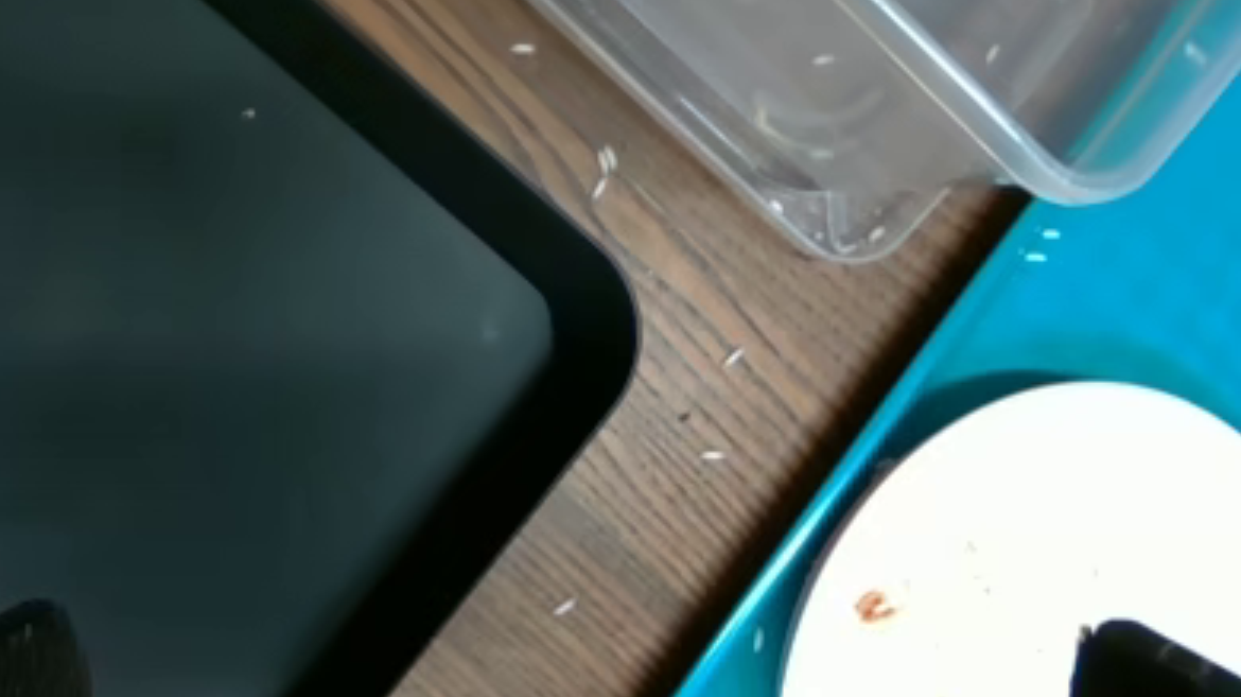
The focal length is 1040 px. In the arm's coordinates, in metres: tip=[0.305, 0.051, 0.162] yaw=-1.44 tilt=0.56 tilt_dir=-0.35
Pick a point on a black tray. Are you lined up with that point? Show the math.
Black tray: at (81, 313)
Where the gripper would land: (389, 449)
Offset right in the image ≈ -0.071 m
Offset up in the image ≈ 0.033 m
Image right, in the arm's axes = (cos(yaw), sin(yaw)) = (cos(-1.44), sin(-1.44)) = (0.130, -0.991)
Image up, in the arm's axes = (-sin(yaw), cos(yaw)) = (0.991, 0.130)
Move = offset right × image right + offset up × image up = -0.071 × (0.130, -0.991) + 0.033 × (0.991, 0.130) = (0.023, 0.075) m
Target = tip + move = (0.305, 0.051) + (0.023, 0.075) = (0.328, 0.126) m
Length of the move = √(0.023² + 0.075²) = 0.078 m
Lined up (within 0.02 m)? 0.078 ≥ 0.02, so no
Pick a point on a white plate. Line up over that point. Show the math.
White plate: at (1093, 510)
Where the gripper would land: (389, 449)
Offset right in the image ≈ 0.202 m
Offset up in the image ≈ -0.021 m
Image right, in the arm's axes = (cos(yaw), sin(yaw)) = (cos(-1.44), sin(-1.44)) = (0.130, -0.991)
Image up, in the arm's axes = (-sin(yaw), cos(yaw)) = (0.991, 0.130)
Move = offset right × image right + offset up × image up = 0.202 × (0.130, -0.991) + (-0.021) × (0.991, 0.130) = (0.005, -0.203) m
Target = tip + move = (0.305, 0.051) + (0.005, -0.203) = (0.310, -0.152) m
Length of the move = √(0.005² + (-0.203)²) = 0.203 m
Lined up already (within 0.02 m)? 0.203 ≥ 0.02, so no
